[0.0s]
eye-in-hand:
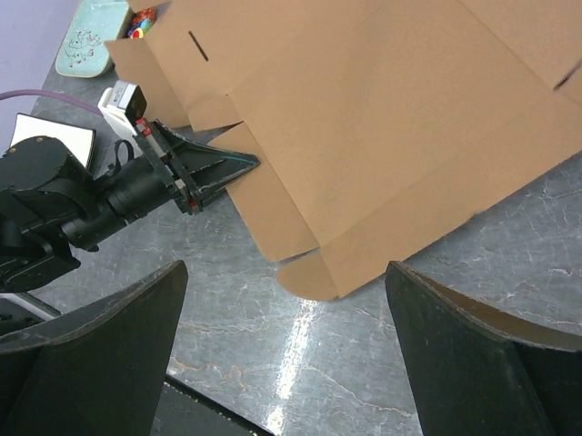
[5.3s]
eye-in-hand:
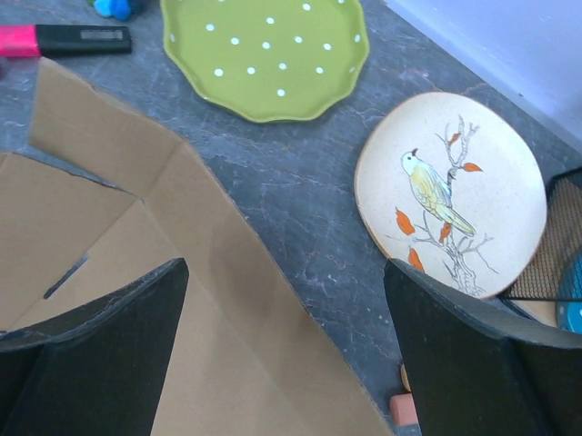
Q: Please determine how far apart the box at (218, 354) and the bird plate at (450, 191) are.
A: 0.26 metres.
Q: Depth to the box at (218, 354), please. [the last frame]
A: 0.28 metres.
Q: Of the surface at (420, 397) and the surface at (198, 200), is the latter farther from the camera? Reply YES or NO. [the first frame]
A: YES.
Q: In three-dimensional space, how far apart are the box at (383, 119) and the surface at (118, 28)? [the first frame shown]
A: 0.46 metres.
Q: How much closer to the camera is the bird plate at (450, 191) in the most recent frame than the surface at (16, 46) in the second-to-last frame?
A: 0.31 metres.
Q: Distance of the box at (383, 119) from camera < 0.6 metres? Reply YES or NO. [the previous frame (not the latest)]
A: YES.
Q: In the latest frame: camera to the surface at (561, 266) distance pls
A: 0.35 metres.
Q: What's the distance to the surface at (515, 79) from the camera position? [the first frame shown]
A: 0.31 metres.
